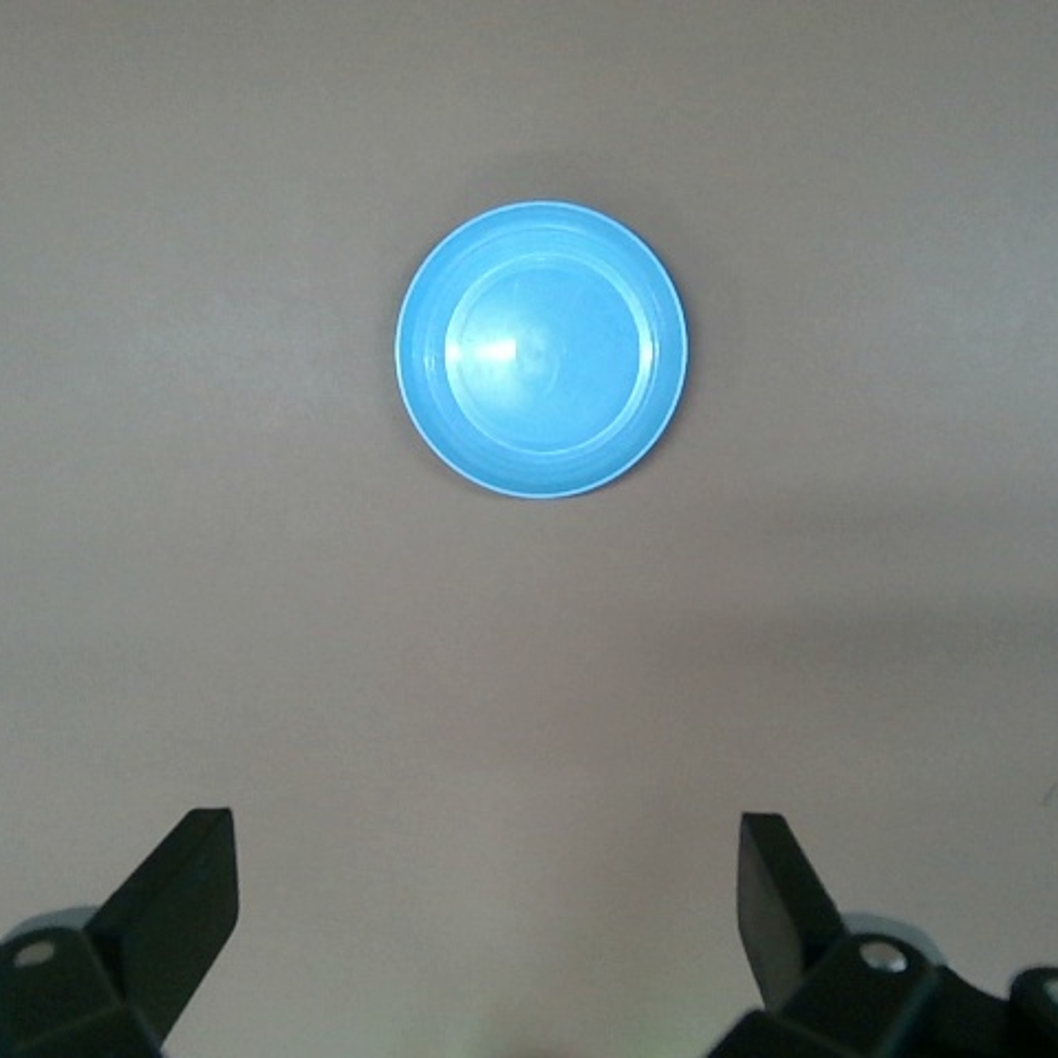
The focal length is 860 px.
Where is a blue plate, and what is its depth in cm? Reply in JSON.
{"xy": [541, 329], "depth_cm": 60.0}
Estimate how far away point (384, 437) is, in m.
0.623
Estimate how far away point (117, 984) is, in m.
0.112
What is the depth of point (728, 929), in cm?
66.2
